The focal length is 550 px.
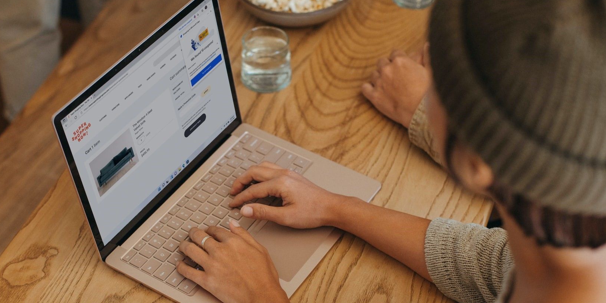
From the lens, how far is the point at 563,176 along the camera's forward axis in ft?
1.47

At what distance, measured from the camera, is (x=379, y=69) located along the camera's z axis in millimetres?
1156

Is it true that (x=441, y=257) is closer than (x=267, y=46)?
Yes

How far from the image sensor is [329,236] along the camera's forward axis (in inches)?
35.4

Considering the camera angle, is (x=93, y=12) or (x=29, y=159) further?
(x=93, y=12)

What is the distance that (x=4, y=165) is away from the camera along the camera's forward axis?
1421 mm

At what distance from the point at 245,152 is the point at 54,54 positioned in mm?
1330

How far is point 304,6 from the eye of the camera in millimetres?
1224

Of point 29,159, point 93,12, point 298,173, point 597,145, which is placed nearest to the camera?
point 597,145

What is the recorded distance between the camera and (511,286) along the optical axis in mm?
709

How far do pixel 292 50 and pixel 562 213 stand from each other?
83 cm

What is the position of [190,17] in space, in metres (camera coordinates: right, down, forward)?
(-0.17, -0.21, 0.85)

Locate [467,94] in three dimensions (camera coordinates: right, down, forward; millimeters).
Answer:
(136, -47, 457)

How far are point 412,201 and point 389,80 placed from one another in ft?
0.90

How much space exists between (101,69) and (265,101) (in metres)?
0.52

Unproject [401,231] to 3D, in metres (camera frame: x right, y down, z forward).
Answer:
(0.15, 0.13, 0.87)

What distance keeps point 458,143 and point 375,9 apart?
92 centimetres

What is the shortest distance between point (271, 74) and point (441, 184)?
1.38 ft

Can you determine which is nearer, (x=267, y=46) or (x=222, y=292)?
(x=222, y=292)

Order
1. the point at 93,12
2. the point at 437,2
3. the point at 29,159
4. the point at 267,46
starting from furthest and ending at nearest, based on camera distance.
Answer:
the point at 93,12 > the point at 29,159 > the point at 267,46 > the point at 437,2

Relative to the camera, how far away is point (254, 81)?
1.16m

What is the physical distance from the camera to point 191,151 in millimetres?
944

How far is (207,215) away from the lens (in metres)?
0.91
